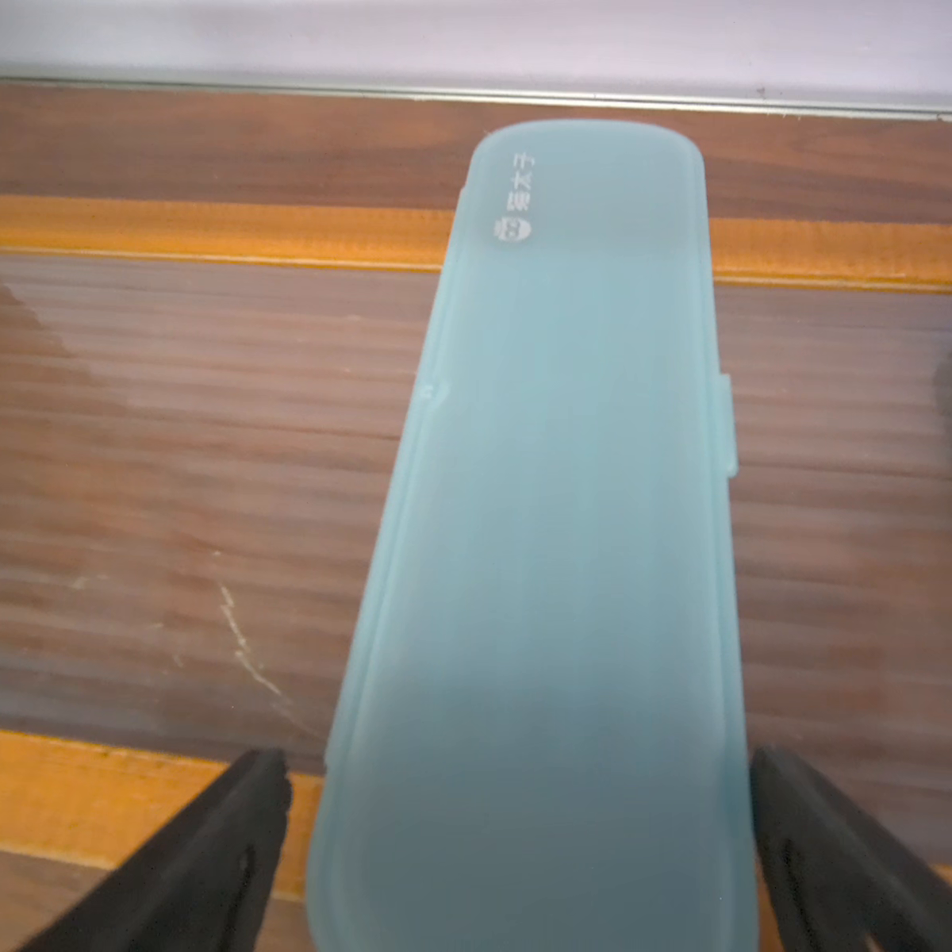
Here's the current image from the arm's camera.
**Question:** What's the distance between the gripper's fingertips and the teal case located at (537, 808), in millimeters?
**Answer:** Around 9 mm

